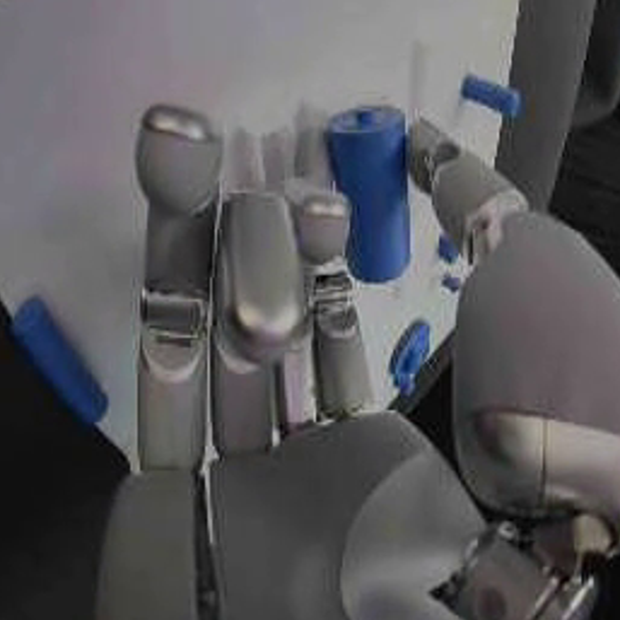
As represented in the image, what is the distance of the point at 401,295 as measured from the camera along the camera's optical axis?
28.3cm

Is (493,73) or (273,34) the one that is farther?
(493,73)

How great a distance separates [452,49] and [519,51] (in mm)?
150

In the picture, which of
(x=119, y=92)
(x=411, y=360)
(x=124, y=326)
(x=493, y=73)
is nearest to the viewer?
(x=119, y=92)

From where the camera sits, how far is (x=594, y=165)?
52.74 inches

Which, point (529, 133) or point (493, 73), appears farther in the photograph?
point (529, 133)

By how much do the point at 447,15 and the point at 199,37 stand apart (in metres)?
0.157

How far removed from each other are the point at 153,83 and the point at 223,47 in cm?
2.9

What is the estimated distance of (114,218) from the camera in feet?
0.375

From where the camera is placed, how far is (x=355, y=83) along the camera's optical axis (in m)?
0.146

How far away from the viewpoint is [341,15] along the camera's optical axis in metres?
0.123

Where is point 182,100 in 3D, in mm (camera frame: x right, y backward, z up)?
(-51, -108, 60)

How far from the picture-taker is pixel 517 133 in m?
0.313

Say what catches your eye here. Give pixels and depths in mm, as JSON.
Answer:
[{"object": "board", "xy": [90, 59], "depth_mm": 82}, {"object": "small blue peg", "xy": [488, 92], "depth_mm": 175}]

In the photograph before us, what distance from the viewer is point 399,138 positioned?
0.425 feet

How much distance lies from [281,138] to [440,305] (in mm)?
285

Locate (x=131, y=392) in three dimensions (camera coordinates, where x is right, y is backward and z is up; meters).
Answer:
(-0.092, -0.158, -0.036)

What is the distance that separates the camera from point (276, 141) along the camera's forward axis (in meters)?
0.138
